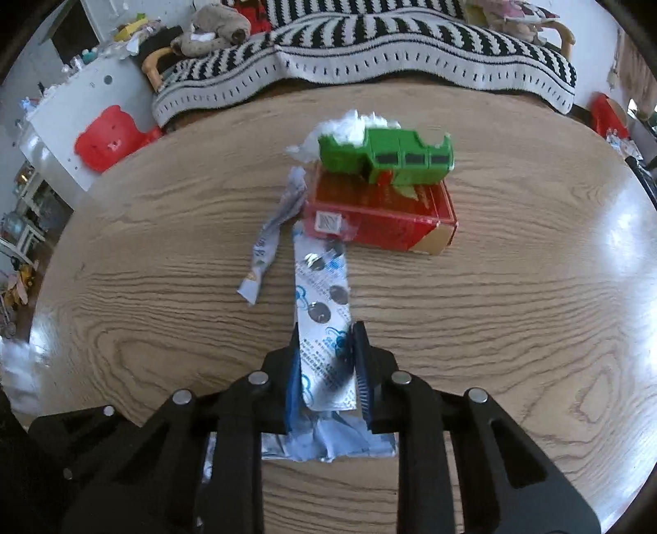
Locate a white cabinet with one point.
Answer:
(65,118)

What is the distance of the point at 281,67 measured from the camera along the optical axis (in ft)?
1.964

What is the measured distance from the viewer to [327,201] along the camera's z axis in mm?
131

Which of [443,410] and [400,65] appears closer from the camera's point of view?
[443,410]

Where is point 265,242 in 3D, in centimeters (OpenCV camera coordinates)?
(-4.4, -1.8, 16.8)

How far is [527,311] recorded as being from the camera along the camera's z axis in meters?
0.122

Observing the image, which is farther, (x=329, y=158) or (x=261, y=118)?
(x=261, y=118)

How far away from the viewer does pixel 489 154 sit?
0.188 m

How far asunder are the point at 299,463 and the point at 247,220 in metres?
0.179

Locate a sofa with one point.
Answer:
(411,45)

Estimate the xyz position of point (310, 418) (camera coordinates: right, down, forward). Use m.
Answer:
(-0.009, 0.069, 0.101)

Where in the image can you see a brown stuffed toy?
(217, 24)

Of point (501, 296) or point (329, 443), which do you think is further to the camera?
point (501, 296)

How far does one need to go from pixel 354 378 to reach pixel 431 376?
0.045 metres

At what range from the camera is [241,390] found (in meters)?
0.070

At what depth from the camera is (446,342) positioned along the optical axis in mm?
126

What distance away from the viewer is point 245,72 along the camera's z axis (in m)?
0.615

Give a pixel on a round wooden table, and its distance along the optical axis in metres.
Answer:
(513, 296), 0.129 metres

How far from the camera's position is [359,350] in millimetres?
97

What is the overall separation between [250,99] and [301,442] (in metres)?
0.945

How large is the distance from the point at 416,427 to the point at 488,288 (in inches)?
4.51
